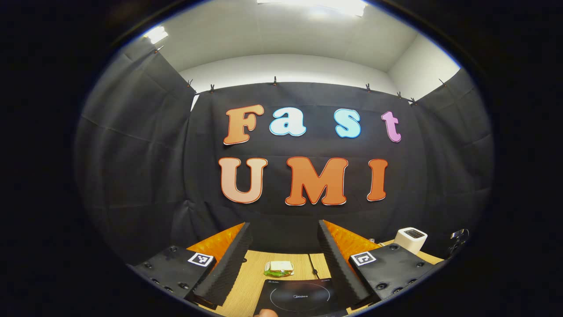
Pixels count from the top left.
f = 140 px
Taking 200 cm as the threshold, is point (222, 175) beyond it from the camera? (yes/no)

no

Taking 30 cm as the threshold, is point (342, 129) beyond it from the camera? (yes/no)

yes

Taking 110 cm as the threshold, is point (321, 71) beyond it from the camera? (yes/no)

yes

